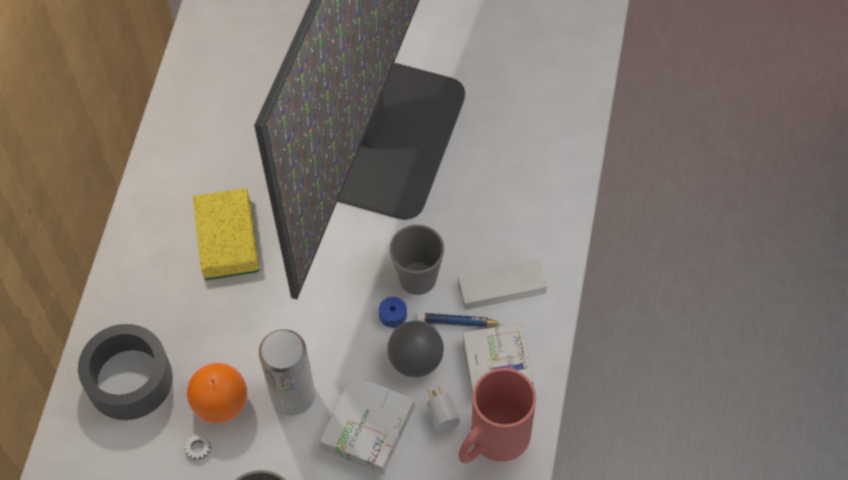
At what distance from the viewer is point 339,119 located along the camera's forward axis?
5.359ft

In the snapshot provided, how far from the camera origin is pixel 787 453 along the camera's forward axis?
236.5cm

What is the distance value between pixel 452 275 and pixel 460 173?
0.478ft

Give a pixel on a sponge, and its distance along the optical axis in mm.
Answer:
(225, 234), 1800 mm

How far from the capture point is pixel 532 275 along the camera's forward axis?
5.845 ft

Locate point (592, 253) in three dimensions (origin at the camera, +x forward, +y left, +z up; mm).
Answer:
(2541, -291, -23)

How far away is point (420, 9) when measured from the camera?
199.5 cm

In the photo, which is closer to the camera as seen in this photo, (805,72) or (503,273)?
(503,273)

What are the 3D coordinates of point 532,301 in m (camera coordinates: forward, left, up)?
(1.787, -0.132, -0.075)

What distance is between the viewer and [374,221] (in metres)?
1.842

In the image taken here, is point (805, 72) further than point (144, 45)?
Yes

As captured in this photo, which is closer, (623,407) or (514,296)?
(514,296)

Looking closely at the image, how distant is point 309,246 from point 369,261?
0.549ft

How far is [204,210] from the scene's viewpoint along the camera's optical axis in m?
1.816

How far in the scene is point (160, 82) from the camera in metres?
1.945

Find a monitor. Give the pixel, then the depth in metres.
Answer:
[335, 121], 1.618 metres

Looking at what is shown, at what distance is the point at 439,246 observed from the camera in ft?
5.737

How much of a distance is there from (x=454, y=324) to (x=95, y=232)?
0.846 m

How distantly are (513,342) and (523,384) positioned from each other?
4.04 inches
